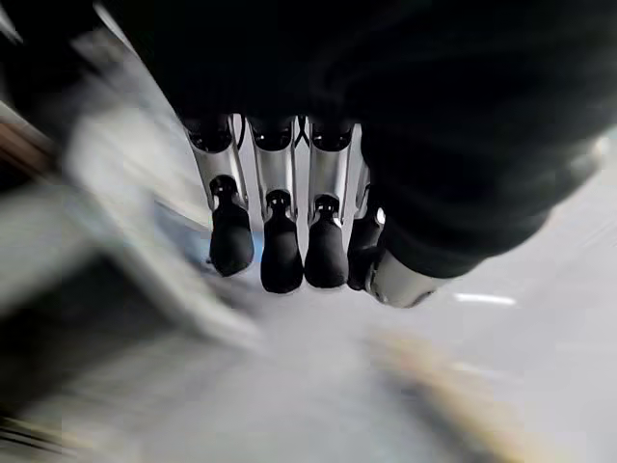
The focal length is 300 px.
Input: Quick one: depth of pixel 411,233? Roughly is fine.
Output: 7 centimeters
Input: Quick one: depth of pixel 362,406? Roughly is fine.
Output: 60 centimeters
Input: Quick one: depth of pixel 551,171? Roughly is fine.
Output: 5 centimeters
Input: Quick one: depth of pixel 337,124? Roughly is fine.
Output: 11 centimeters
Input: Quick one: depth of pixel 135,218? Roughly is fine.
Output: 76 centimeters
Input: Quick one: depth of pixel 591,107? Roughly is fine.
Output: 4 centimeters
